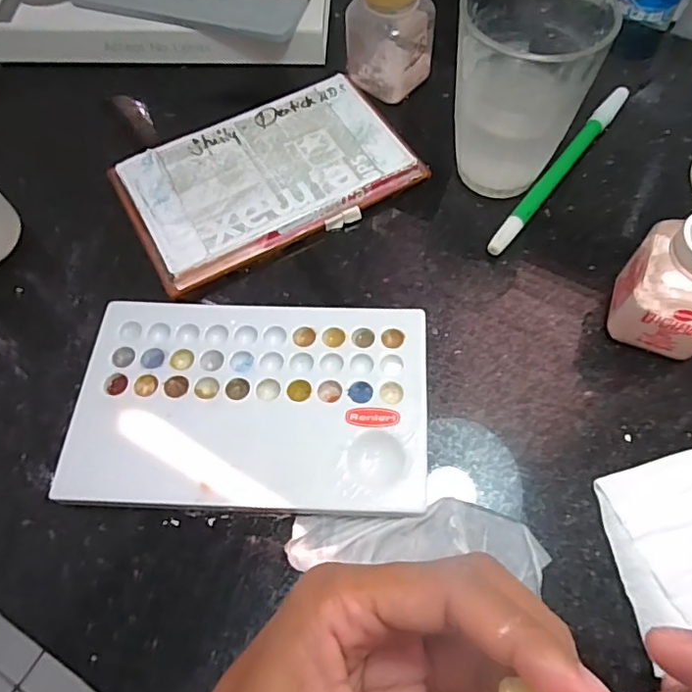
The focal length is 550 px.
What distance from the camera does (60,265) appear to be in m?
0.292

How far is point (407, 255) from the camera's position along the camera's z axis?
0.939 feet

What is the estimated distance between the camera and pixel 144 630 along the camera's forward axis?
0.216m

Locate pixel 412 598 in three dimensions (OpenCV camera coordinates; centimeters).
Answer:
(1.9, 7.1, 15.4)

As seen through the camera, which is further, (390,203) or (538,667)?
(390,203)

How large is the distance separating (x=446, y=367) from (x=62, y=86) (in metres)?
0.305

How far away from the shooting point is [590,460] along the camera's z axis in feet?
0.770

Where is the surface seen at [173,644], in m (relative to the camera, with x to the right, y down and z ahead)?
(-0.065, 0.113, 0.212)

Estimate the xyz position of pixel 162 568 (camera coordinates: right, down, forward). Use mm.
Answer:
(-74, 90, 226)

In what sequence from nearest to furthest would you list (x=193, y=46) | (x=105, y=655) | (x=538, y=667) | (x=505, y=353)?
1. (x=538, y=667)
2. (x=105, y=655)
3. (x=505, y=353)
4. (x=193, y=46)

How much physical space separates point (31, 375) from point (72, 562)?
0.090 meters

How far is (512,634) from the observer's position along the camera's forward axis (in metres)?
0.138

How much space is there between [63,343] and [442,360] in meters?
0.183

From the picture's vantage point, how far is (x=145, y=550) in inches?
9.01

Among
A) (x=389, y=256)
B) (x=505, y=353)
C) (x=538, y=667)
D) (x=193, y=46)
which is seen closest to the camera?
(x=538, y=667)

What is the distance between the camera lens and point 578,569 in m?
0.217

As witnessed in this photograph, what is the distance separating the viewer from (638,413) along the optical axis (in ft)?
0.794

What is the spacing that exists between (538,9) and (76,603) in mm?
327

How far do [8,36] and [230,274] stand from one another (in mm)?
225

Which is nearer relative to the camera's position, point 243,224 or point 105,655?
point 105,655

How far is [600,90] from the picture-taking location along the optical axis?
321 millimetres

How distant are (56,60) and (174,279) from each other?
0.639ft
